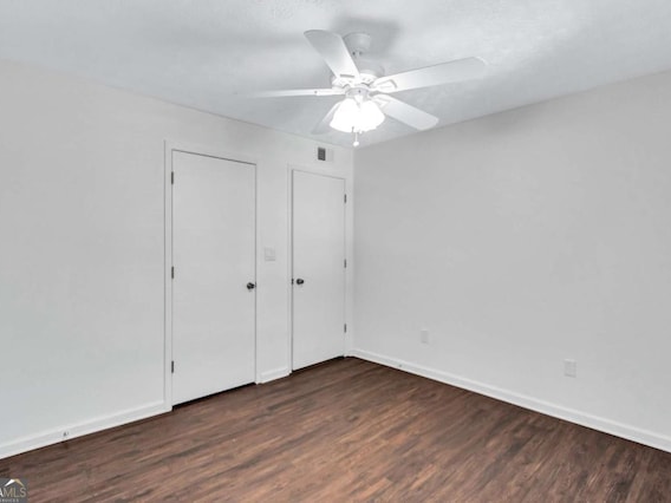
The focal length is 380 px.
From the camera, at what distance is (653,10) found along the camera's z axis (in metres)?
1.79

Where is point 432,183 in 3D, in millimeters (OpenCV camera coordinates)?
(935, -653, 3634)

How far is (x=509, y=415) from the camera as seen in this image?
2.89 m

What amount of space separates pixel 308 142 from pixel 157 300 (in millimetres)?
2120

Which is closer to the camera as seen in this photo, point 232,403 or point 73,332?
point 73,332

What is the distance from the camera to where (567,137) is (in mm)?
2810

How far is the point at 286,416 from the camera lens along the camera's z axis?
285 centimetres

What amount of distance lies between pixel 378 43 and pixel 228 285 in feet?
7.27

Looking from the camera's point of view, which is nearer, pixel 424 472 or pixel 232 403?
pixel 424 472

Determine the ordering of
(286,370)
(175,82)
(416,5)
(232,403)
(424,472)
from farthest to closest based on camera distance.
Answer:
(286,370) > (232,403) > (175,82) > (424,472) > (416,5)

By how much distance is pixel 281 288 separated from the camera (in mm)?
3698

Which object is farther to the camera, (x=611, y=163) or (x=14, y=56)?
(x=611, y=163)

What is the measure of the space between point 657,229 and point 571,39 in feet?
4.43

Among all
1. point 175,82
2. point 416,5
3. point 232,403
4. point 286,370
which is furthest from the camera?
point 286,370

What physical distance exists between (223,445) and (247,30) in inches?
96.8

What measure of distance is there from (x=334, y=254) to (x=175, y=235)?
175 centimetres

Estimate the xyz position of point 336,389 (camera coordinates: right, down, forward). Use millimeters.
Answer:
(4, 1232, 3379)

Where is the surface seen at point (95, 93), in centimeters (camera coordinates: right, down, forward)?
(-165, -108, 258)

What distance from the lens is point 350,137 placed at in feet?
12.5

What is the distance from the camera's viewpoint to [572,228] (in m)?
2.79

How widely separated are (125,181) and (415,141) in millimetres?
2599

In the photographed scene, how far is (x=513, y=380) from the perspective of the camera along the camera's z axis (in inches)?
123

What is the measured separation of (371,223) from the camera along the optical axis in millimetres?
4172
